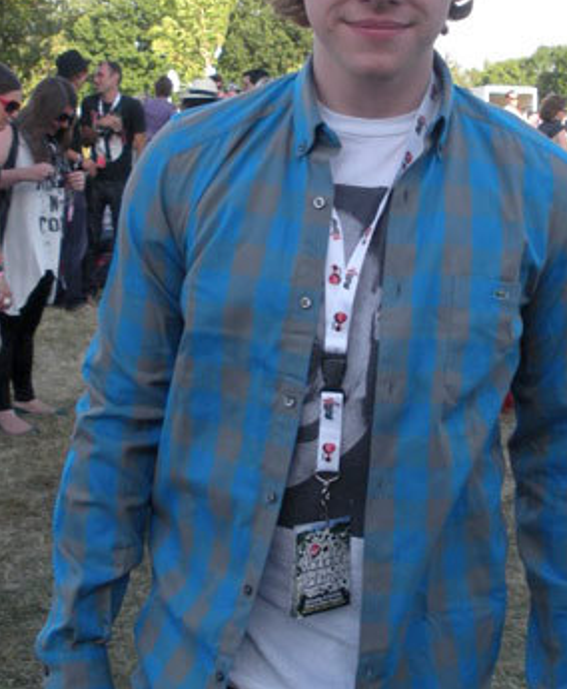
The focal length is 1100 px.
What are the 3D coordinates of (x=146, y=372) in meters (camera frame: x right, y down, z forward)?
(-0.19, 0.04, 1.51)

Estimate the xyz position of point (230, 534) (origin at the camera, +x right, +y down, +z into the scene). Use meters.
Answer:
(-0.07, 0.25, 1.45)

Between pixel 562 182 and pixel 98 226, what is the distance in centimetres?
922

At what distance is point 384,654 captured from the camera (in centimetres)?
145

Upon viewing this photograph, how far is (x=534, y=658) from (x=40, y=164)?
499cm

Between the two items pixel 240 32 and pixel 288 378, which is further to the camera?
pixel 240 32

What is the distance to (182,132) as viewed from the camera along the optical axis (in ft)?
4.93

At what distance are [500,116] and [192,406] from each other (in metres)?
0.60

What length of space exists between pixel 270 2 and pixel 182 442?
2.31 ft

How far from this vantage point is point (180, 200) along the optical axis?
1.47 m

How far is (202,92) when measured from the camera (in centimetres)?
824

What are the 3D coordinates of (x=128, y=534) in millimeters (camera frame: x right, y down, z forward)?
(-214, 263, 1537)

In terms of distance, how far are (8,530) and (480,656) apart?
150 inches

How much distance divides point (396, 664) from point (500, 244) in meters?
0.58

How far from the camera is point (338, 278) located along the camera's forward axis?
4.77 feet

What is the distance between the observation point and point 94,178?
1006cm

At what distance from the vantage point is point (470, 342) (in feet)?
4.67

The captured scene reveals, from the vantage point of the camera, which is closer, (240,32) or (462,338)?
(462,338)

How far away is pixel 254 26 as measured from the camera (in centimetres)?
6159

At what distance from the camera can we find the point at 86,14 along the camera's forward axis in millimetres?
53559
